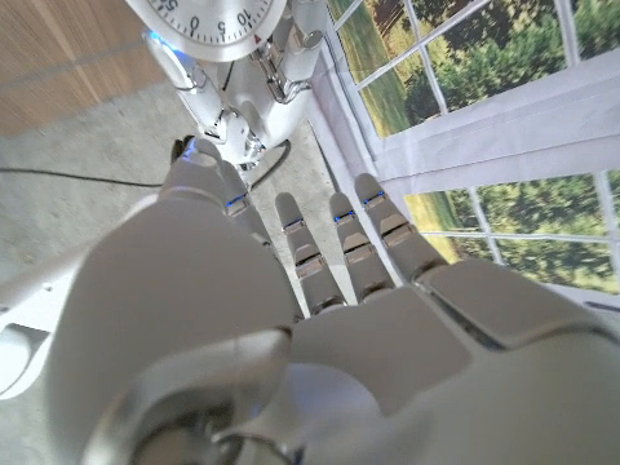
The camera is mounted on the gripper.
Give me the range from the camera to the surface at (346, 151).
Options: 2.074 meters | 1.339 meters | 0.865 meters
0.865 meters
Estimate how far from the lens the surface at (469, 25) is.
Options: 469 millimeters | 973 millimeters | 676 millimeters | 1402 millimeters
469 millimeters
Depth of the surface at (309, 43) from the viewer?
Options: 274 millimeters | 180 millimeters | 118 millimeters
180 millimeters
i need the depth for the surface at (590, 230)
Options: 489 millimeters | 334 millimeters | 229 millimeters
489 millimeters
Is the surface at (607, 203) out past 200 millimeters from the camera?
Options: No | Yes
Yes
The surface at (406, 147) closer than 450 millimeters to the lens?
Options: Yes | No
No
